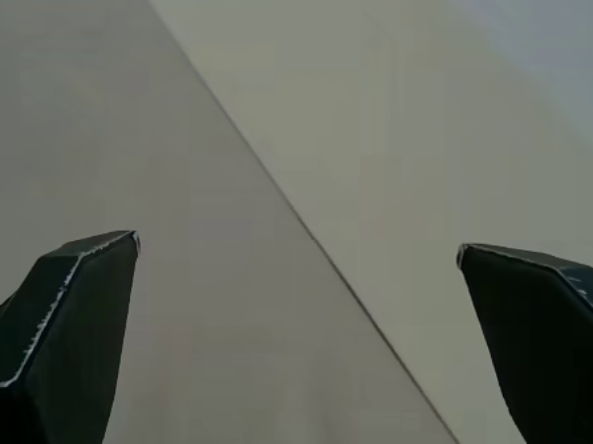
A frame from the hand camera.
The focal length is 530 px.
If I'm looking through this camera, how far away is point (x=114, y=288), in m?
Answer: 0.086 metres
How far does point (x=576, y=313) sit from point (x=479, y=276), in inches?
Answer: 1.1 inches
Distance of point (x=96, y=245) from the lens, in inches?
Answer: 3.2 inches
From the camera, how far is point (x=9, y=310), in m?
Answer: 0.063 metres
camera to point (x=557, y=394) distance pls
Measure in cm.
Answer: 7.3 centimetres
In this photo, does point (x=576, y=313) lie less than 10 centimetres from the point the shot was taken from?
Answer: yes
